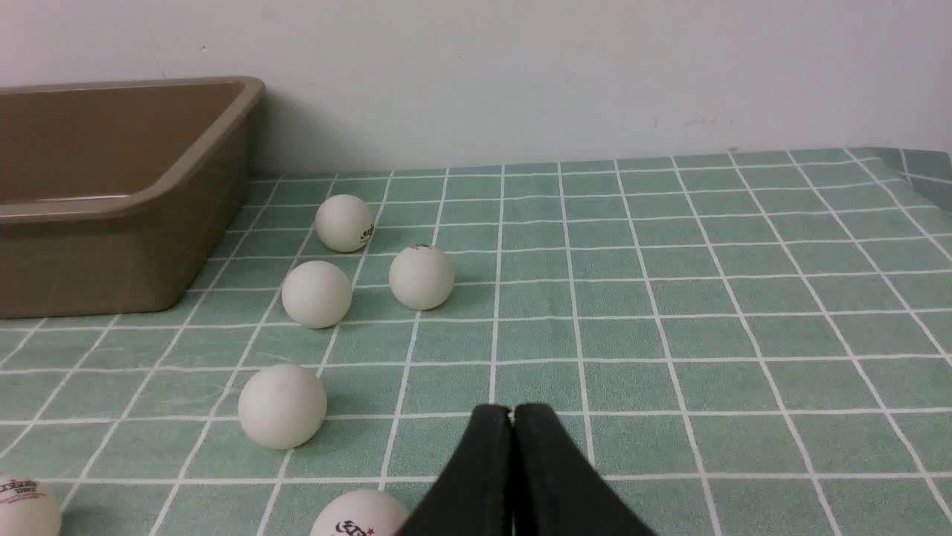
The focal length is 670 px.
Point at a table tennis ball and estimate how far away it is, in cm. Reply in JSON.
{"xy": [421, 266], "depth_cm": 40.4}
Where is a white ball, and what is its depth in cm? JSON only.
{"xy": [282, 400], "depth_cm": 31.5}
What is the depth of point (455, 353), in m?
0.384
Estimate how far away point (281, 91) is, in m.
0.557
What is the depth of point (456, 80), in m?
0.549
